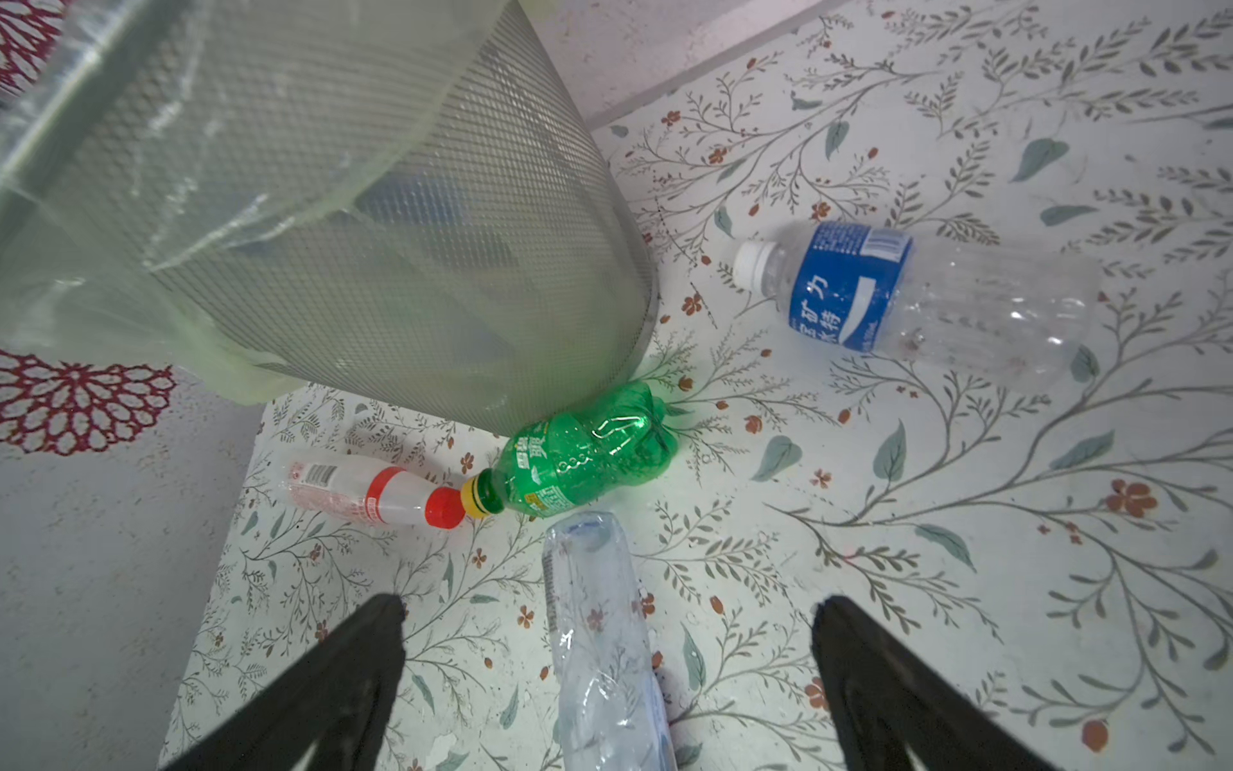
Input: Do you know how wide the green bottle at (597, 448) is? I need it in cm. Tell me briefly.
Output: Edge to edge, the green bottle at (597, 448) spans 5.8 cm.
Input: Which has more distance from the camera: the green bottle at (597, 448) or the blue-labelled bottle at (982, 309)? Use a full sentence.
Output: Of the blue-labelled bottle at (982, 309) and the green bottle at (597, 448), the one farther from the camera is the green bottle.
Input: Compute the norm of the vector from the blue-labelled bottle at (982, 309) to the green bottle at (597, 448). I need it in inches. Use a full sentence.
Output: distance from the blue-labelled bottle at (982, 309) to the green bottle at (597, 448) is roughly 8.1 in
